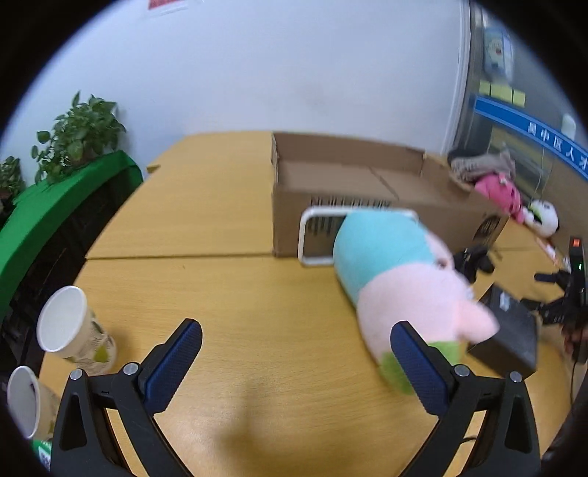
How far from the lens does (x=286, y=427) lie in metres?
0.142

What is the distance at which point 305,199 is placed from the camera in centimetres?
23.3

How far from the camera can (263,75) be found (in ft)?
2.255

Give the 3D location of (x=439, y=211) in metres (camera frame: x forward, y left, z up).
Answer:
(0.256, -0.194, 0.056)

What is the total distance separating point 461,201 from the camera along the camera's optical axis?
404 mm

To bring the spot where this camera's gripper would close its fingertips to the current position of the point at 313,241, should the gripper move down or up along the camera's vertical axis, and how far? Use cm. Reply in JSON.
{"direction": "up", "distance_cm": 4.9}

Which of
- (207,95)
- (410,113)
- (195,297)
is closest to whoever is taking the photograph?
(195,297)

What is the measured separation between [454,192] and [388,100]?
2.167ft

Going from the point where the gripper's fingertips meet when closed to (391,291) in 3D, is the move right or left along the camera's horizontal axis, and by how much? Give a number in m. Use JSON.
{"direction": "right", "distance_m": 0.075}

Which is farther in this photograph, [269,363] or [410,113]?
[410,113]

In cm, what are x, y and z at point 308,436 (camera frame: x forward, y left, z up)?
(13.6, -1.1, -14.7)

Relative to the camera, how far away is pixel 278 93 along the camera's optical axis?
74.9 centimetres

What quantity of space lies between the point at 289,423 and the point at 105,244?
1.206 feet

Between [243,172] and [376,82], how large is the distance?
0.769m

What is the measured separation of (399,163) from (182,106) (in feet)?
2.818

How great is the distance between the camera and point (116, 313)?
0.198 metres

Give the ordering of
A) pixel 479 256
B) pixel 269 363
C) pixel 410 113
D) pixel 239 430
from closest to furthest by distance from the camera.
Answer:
pixel 239 430 → pixel 269 363 → pixel 479 256 → pixel 410 113

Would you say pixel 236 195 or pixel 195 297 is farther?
pixel 236 195

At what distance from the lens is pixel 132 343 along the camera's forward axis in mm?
176

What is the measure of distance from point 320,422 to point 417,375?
11.8cm

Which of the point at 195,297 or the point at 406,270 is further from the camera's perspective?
the point at 195,297

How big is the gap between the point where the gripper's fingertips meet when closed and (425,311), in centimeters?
9.3

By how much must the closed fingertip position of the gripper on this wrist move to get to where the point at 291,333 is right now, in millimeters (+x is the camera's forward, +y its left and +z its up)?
(80, 3, -43)

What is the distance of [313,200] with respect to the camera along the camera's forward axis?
0.770 feet

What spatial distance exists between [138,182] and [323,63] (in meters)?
0.990

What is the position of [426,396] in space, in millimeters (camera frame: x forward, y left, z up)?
(64, -51, -55)

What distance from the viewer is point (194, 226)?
1.071 feet
